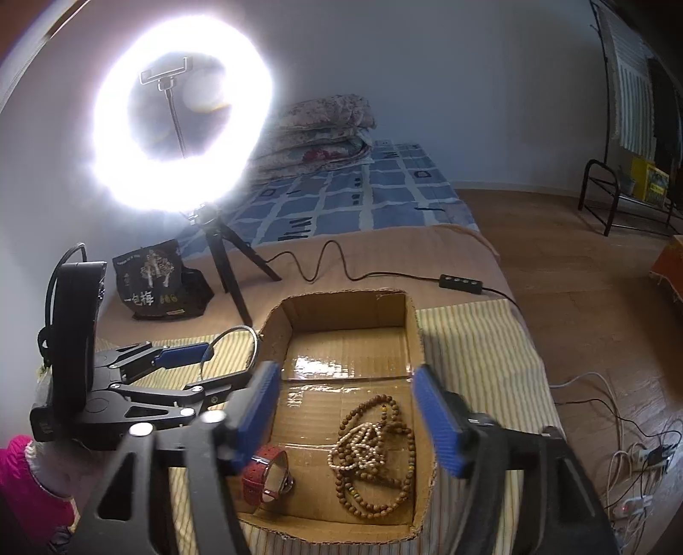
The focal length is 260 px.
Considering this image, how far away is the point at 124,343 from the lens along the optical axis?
1.382 feet

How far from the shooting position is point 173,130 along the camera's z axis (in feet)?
0.790

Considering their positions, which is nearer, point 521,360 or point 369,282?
point 521,360

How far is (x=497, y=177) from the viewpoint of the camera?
1371mm

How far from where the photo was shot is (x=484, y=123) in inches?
45.14

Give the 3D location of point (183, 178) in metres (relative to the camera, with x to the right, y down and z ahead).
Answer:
(-0.217, -0.161, 0.282)

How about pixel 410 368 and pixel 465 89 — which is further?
pixel 465 89

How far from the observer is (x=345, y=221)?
634mm

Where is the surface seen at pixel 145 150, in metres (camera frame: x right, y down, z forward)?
(-0.285, -0.209, 0.251)

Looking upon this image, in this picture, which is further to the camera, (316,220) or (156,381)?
(316,220)

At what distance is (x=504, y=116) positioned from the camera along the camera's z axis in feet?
3.531

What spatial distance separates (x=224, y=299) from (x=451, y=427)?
48.4 cm

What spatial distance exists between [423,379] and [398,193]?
723 mm

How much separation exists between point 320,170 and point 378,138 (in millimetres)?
573

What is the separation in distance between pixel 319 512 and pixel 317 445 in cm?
7.4

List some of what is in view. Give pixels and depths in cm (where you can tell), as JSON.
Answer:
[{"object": "pale pearl strand", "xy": [363, 444]}, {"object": "brown wooden bead strand", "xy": [384, 491]}, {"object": "lit ring light", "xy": [179, 128]}, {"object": "cable switch", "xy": [461, 284]}, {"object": "box", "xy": [346, 312], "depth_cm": 33.5}, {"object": "pink sleeve", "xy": [26, 478]}]

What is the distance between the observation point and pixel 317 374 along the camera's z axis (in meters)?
0.307

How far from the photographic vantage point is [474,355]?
288mm
